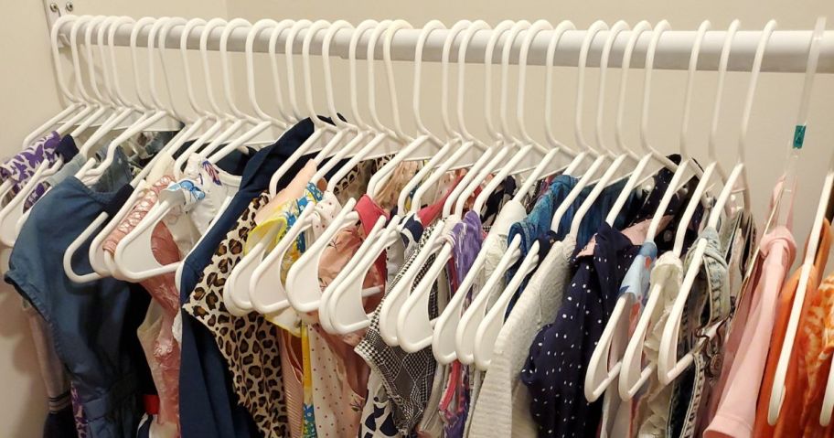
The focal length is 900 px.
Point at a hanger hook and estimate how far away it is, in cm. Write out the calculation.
Pixel: (690, 84)
Endpoints: (681, 154), (701, 22)
Apparent size = √((701 - 681)² + (154 - 22)²) = 134 px
Physical size ≈ 8.6 cm
Distance = focal length · physical size / apparent size = 900 · 8.6 / 134 = 57.8 cm
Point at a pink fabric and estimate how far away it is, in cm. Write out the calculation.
Pixel: (165, 300)
Endpoints: (147, 190), (176, 426)
Apparent size = √((176 - 147)² + (426 - 190)²) = 238 px
Physical size ≈ 19.5 cm
Distance = focal length · physical size / apparent size = 900 · 19.5 / 238 = 73.7 cm
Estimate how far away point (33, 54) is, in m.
0.857
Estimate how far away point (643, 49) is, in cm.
60.6
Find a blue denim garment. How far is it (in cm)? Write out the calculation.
Pixel: (547, 213)
Endpoints: (505, 277), (624, 184)
Apparent size = √((624 - 505)² + (277 - 184)²) = 151 px
Physical size ≈ 10.6 cm
Distance = focal length · physical size / apparent size = 900 · 10.6 / 151 = 63.2 cm
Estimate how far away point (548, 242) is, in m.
0.585
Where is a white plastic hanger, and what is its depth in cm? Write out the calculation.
Pixel: (620, 317)
Endpoints: (593, 400), (705, 21)
Apparent size = √((705 - 593)² + (400 - 21)²) = 395 px
Physical size ≈ 23.6 cm
Distance = focal length · physical size / apparent size = 900 · 23.6 / 395 = 53.8 cm
